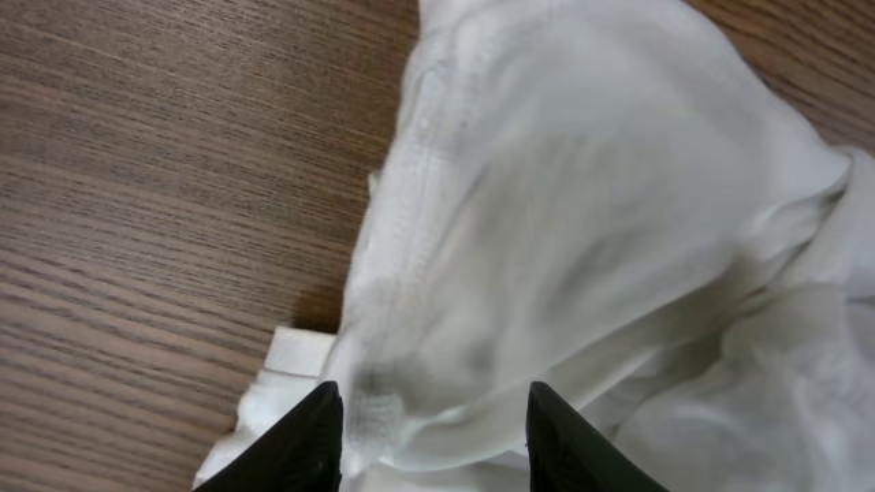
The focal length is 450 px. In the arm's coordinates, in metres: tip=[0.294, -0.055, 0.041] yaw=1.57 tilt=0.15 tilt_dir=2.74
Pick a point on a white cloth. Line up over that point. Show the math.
White cloth: at (615, 252)
Where the gripper would land: (426, 306)
Gap right in the picture ≈ 0.059 m
Gap up in the picture ≈ 0.017 m
Picture right, in the arm's axes = (cos(yaw), sin(yaw)) = (cos(1.57), sin(1.57)) = (0.001, 1.000)
Picture up, in the arm's axes = (-sin(yaw), cos(yaw)) = (-1.000, 0.001)
Move = gap right × picture right + gap up × picture up = 0.059 × (0.001, 1.000) + 0.017 × (-1.000, 0.001) = (-0.017, 0.059) m
Goal = tip + move = (0.294, -0.055) + (-0.017, 0.059) = (0.277, 0.004) m
Distance to move = √((-0.017)² + 0.059²) = 0.061 m
Already lined up (within 0.02 m)? 0.061 ≥ 0.02, so no
